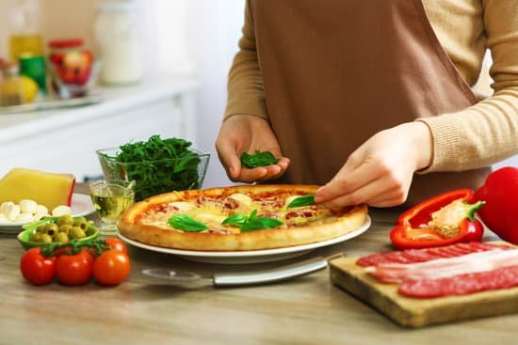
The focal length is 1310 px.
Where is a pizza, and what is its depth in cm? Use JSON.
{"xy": [237, 219], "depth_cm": 155.7}
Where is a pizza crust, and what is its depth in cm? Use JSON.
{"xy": [235, 240], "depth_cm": 149.0}
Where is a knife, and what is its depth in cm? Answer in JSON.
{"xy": [240, 277], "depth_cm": 146.3}
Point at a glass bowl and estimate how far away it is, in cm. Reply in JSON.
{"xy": [156, 172], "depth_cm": 176.8}
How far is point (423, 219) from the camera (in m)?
1.645
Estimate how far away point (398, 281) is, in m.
1.373
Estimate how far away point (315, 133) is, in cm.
191.1
